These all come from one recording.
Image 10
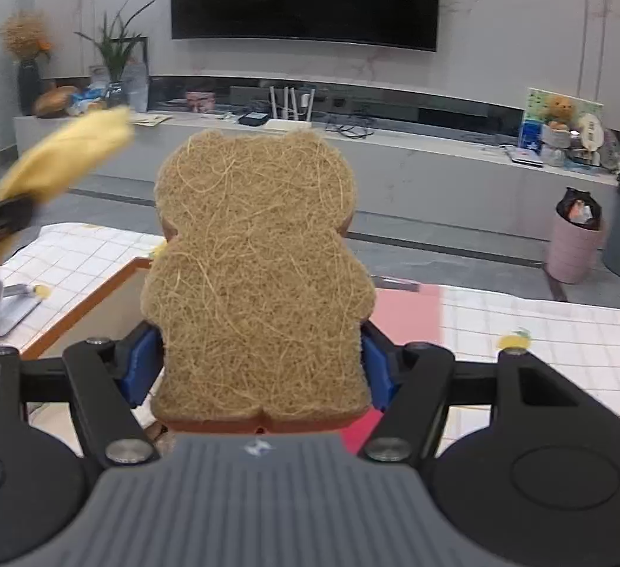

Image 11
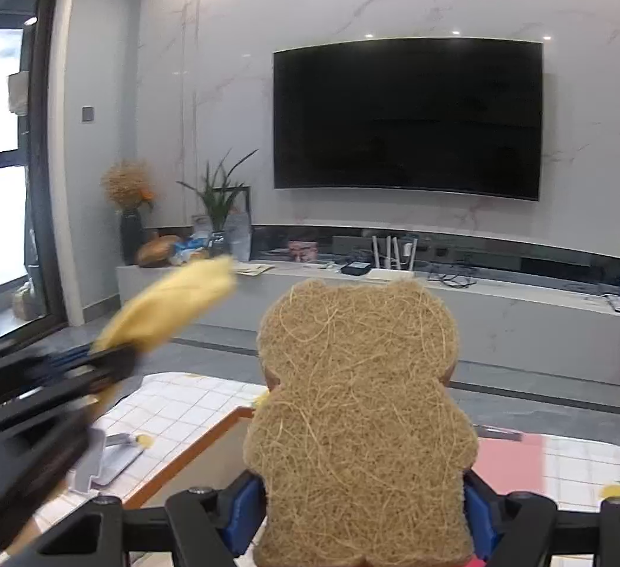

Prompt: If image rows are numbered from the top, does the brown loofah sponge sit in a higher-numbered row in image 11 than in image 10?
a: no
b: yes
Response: b

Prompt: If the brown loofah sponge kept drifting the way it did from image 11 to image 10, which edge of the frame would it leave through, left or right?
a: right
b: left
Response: b

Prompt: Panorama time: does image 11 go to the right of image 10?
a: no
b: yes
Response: a

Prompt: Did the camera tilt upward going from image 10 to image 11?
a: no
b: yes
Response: b

